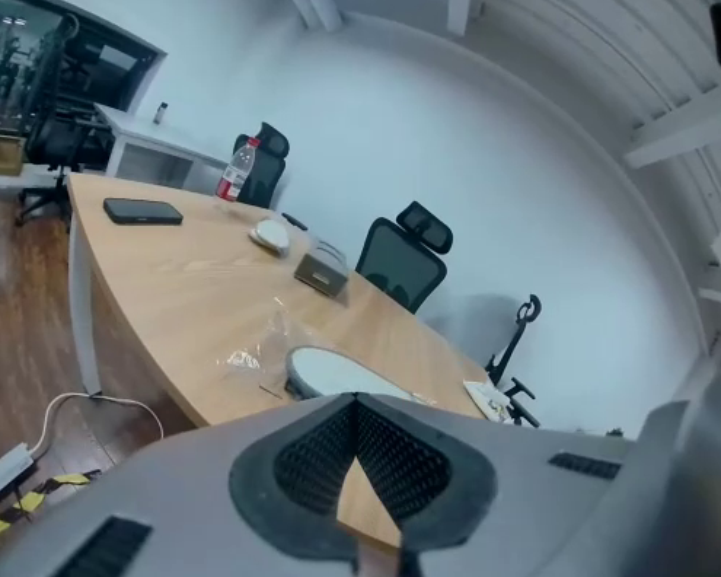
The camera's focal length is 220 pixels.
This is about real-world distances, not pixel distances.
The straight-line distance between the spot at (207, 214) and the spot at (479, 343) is 1.87m.
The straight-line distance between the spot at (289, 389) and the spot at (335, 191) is 1.70m.
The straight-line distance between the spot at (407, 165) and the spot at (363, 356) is 1.58m.
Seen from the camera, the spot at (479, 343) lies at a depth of 1.62m.
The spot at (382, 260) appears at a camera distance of 1.17m.
